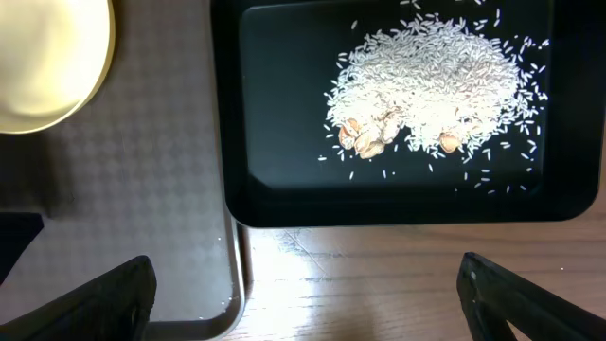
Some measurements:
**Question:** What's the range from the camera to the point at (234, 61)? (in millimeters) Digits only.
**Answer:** 255

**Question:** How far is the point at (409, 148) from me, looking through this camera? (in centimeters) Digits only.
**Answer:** 25.8

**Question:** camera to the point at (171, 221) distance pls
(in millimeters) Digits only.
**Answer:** 283

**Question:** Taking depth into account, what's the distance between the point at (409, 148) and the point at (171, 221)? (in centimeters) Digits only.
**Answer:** 22.2

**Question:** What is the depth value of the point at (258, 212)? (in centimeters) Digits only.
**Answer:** 26.3

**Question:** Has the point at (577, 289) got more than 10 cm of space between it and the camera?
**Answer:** yes

